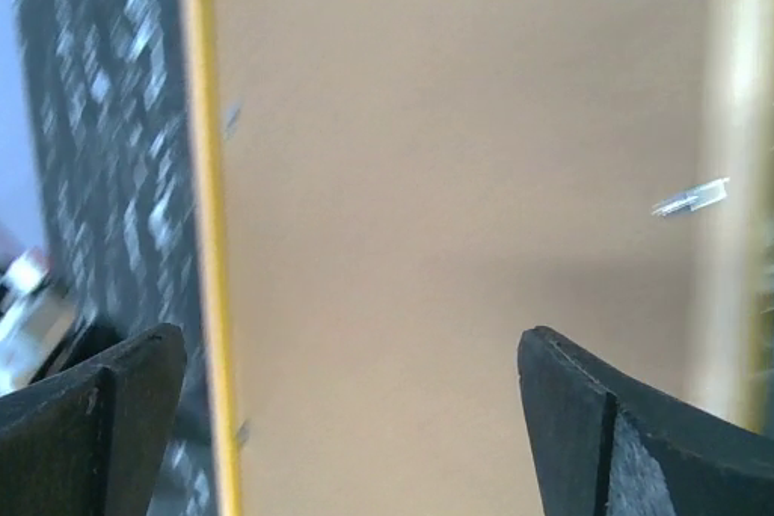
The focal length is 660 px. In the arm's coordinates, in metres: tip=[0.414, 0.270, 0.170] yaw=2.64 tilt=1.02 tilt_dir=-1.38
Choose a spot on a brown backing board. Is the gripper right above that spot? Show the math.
Brown backing board: pixel (457, 112)
Going straight down, the gripper lands at: (635, 263)
Gap right in the picture: about -0.086 m
Gap up in the picture: about 0.061 m
Picture right, in the arm's axes = (cos(yaw), sin(yaw)) = (cos(2.64), sin(2.64)) = (-0.877, 0.481)
Picture up, in the arm's axes = (-sin(yaw), cos(yaw)) = (-0.481, -0.877)
Move = gap right * picture right + gap up * picture up = -0.086 * (-0.877, 0.481) + 0.061 * (-0.481, -0.877) = (0.046, -0.095) m
Target = tip + move = (0.414, 0.270) + (0.046, -0.095) = (0.460, 0.175) m
Distance to move = sqrt(0.046^2 + (-0.095)^2) = 0.106 m
Lined up (within 0.02 m)? 0.106 >= 0.02, so no
